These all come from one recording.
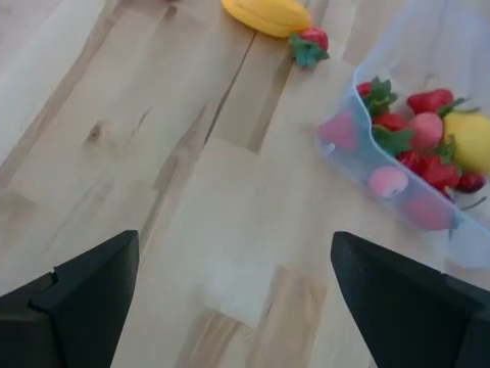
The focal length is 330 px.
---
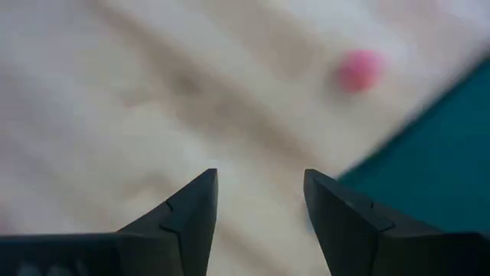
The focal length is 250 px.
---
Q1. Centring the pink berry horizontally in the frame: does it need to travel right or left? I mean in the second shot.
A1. left

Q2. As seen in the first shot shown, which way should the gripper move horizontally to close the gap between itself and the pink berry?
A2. right

